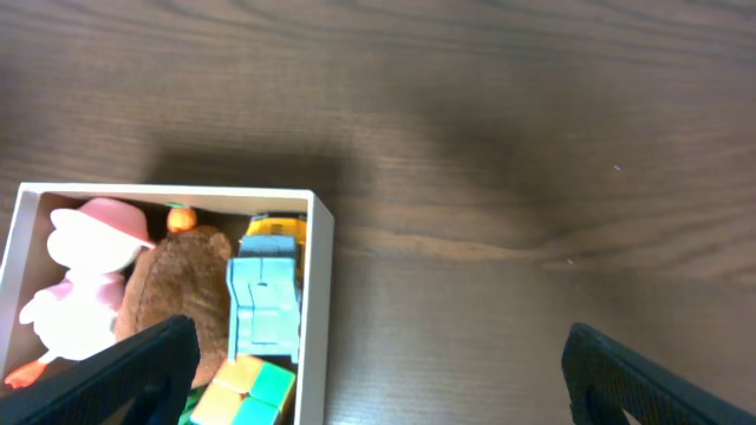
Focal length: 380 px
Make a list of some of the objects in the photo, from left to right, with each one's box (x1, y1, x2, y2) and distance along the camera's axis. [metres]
- white box: [0, 183, 334, 425], 0.236 m
- white pink plush toy: [5, 198, 155, 388], 0.234 m
- brown plush toy: [115, 225, 232, 387], 0.248 m
- yellow toy: [191, 355, 295, 425], 0.253 m
- light blue toy: [227, 235, 301, 364], 0.245 m

